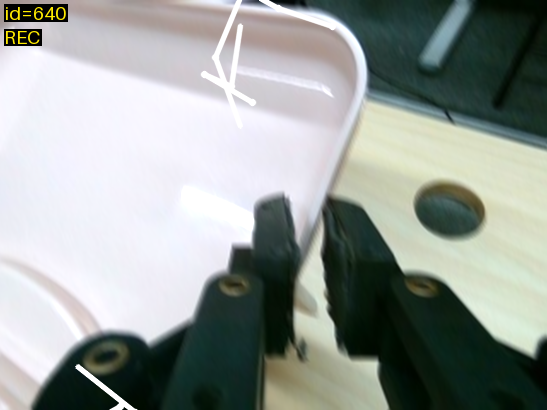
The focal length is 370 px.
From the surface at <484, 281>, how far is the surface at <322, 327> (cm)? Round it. 11 cm
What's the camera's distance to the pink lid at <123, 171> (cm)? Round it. 19 cm
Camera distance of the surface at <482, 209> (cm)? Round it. 27 cm
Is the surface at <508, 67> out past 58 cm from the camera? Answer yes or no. yes
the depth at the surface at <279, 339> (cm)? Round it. 8 cm
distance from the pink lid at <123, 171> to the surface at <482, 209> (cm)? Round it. 25 cm
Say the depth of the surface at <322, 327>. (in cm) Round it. 24 cm
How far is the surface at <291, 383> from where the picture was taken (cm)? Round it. 23 cm
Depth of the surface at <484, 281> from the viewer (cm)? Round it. 24 cm
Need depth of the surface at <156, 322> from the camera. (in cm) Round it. 17 cm
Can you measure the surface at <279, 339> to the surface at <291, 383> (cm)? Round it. 17 cm
